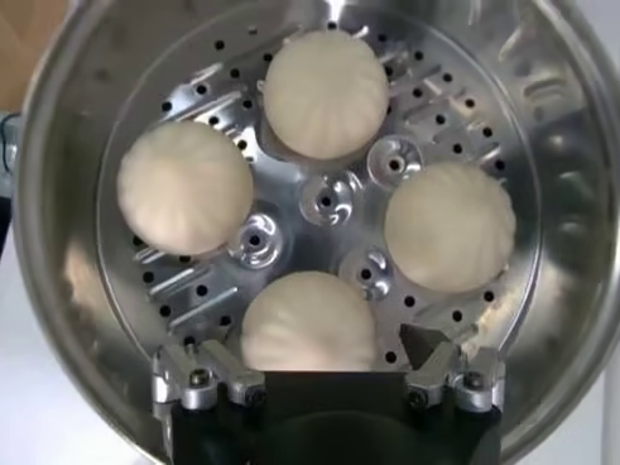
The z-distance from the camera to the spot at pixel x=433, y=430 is fourteen centimetres.
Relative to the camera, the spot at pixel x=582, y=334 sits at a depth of twenty centimetres.
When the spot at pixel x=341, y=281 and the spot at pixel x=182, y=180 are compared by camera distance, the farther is the spot at pixel x=341, y=281.
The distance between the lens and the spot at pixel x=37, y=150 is nineteen centimetres.
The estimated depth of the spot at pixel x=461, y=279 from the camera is twenty-four centimetres.
